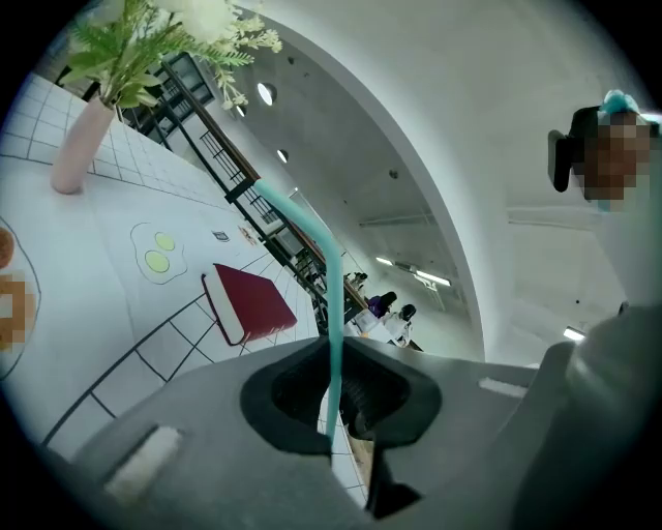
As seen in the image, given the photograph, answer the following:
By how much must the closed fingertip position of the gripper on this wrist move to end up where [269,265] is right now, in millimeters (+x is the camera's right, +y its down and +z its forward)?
(-302, -39, 586)

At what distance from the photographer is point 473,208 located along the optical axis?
1.387 m

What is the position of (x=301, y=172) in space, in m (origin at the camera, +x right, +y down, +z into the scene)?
(-1.123, -3.230, 5.101)

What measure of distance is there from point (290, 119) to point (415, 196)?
4.049 metres

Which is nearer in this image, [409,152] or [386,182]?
[409,152]

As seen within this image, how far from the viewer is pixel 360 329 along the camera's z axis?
1734mm

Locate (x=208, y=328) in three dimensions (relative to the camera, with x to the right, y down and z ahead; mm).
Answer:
(-196, 104, 198)

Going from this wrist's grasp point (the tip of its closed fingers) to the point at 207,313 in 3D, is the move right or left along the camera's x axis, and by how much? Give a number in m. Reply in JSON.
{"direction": "left", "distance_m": 0.220}

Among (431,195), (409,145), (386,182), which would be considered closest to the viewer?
(409,145)

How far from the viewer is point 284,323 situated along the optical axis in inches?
13.78

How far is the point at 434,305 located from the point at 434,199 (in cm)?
412.7

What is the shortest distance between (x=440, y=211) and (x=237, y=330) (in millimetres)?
1729

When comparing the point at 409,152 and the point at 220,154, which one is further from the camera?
the point at 220,154

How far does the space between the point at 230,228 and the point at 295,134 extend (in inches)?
201.93

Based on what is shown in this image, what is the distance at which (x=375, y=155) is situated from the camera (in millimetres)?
2918

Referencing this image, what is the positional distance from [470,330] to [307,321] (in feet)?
14.825

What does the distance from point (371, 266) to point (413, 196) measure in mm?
2950

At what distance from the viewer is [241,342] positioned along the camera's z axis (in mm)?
215

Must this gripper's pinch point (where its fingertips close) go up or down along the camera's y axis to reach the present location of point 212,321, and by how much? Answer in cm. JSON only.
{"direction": "down", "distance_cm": 4.6}

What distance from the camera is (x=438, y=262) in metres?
3.708

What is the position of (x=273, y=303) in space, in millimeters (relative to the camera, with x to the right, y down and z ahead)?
(-147, 103, 368)

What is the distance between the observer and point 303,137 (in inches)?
153.67

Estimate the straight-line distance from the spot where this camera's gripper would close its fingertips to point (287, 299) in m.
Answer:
0.520

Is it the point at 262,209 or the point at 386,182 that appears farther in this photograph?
the point at 262,209

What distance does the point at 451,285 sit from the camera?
3.190 meters

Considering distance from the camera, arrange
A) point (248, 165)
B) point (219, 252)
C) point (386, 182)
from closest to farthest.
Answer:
point (219, 252) → point (248, 165) → point (386, 182)

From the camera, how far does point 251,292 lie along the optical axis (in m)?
0.313
